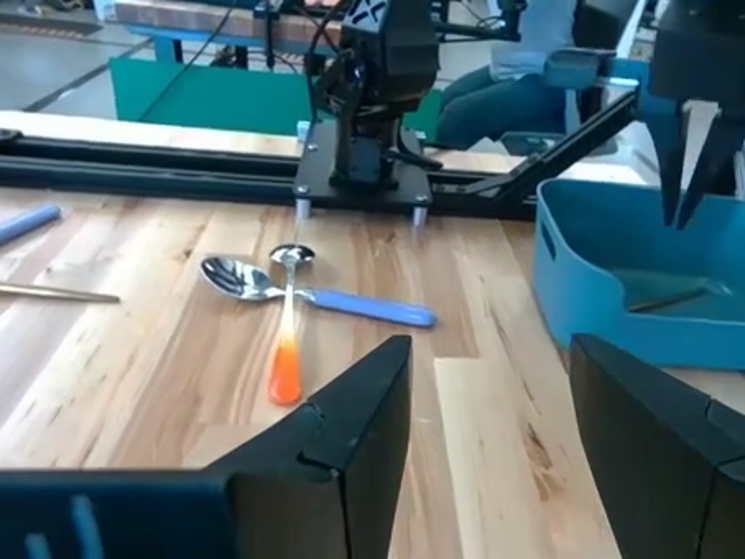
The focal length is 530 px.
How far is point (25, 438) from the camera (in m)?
0.259
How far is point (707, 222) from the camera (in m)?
0.458
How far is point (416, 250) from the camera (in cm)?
46.2
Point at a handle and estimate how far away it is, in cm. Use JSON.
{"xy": [390, 311], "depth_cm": 37.6}
